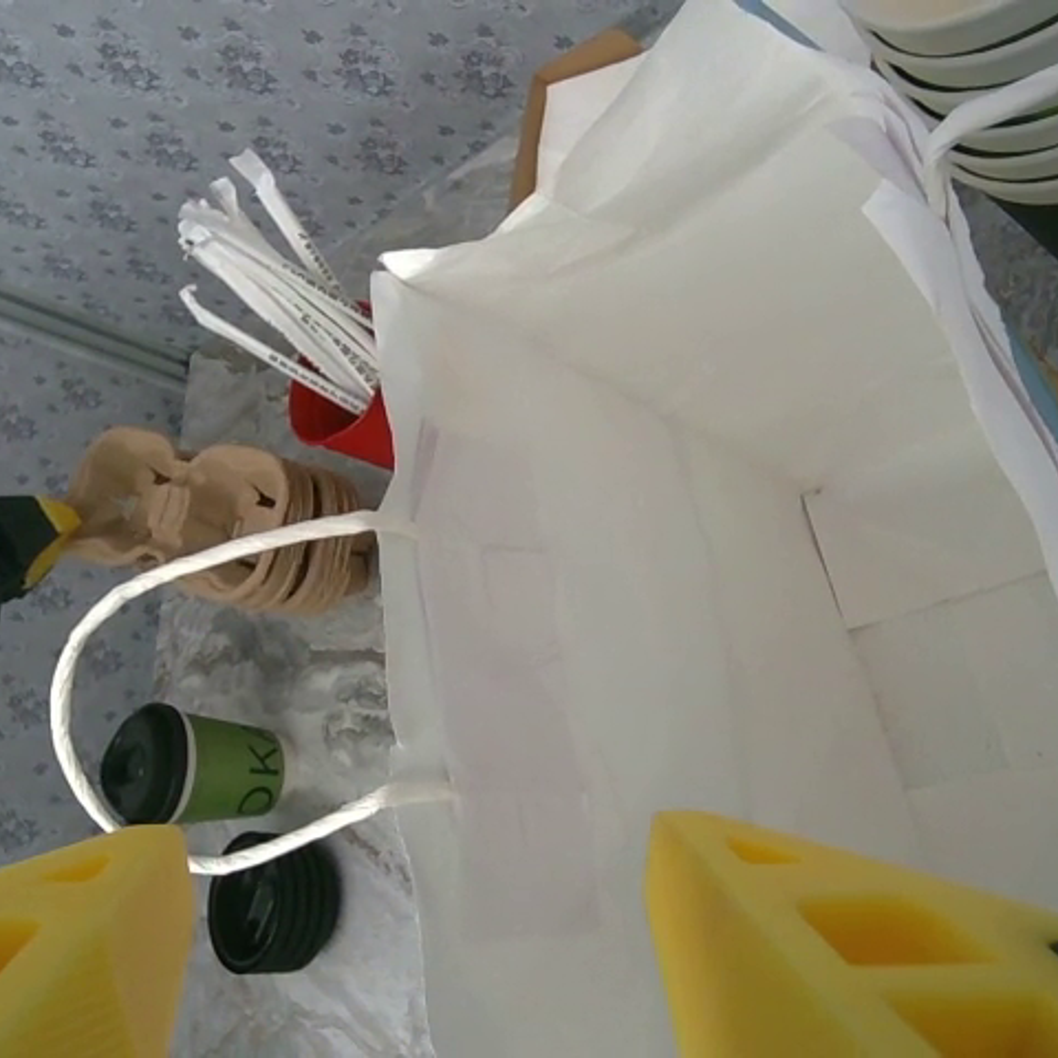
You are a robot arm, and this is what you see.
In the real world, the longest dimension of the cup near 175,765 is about 134 mm.
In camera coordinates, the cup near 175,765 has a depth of 585 mm.
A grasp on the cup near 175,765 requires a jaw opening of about 72 mm.
